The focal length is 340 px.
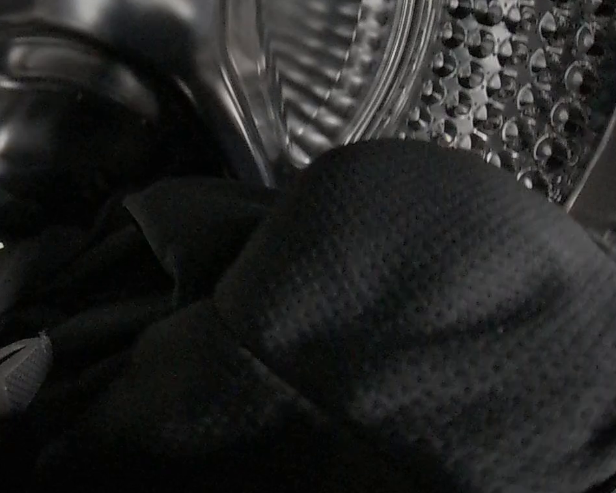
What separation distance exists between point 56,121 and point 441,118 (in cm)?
30.6

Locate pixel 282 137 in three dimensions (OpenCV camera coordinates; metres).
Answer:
(-0.019, -0.091, 0.275)

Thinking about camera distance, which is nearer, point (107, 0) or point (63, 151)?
point (107, 0)

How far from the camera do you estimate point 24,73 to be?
13.2cm

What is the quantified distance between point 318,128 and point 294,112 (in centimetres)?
3.6

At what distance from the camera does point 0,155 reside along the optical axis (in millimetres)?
159

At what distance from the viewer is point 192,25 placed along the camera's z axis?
0.525ft

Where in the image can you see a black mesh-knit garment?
[424,310]

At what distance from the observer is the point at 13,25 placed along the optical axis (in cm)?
10.7

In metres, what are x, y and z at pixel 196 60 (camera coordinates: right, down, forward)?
(-0.063, -0.113, 0.177)

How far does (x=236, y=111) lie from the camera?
0.727 feet

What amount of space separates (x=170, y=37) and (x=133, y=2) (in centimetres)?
3.0

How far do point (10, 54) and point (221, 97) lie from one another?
0.455 ft

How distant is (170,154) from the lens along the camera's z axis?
0.735ft

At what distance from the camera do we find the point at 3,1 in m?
0.10

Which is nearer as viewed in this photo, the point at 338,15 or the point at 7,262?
the point at 7,262

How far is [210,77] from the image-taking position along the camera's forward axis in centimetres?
19.1

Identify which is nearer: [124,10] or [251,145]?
[124,10]
